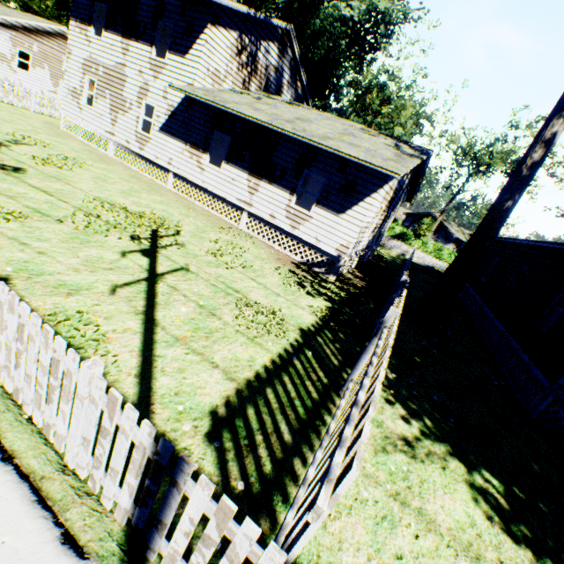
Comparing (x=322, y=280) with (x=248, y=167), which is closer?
(x=322, y=280)

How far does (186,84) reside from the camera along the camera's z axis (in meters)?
13.4

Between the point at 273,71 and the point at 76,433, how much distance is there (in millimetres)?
20360

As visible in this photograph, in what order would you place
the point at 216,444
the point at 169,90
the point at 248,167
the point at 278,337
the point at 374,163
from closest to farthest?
the point at 216,444 → the point at 278,337 → the point at 374,163 → the point at 248,167 → the point at 169,90

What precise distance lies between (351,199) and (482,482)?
9091 mm

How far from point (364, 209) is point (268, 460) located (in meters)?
9.44

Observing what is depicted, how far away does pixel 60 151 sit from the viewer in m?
13.4

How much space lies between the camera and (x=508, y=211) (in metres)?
10.2

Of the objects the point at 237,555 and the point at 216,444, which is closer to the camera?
the point at 237,555

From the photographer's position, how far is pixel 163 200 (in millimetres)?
12742

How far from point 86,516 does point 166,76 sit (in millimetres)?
17123

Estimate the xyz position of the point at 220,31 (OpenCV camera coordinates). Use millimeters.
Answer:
(-2825, -11565, 13008)

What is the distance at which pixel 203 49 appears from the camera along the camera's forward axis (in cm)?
1274

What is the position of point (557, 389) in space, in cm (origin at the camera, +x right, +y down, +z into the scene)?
(714, 277, 731)

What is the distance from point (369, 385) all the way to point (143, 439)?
2102 millimetres

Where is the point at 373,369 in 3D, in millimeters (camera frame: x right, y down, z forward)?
(1077, 1035, 3330)

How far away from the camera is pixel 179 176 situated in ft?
48.1

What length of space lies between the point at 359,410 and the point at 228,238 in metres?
9.83

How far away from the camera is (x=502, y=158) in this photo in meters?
36.7

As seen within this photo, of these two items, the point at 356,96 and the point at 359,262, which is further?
the point at 356,96

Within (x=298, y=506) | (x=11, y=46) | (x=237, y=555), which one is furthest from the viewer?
(x=11, y=46)

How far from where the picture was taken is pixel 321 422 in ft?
15.0

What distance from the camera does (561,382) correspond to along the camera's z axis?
7250 mm
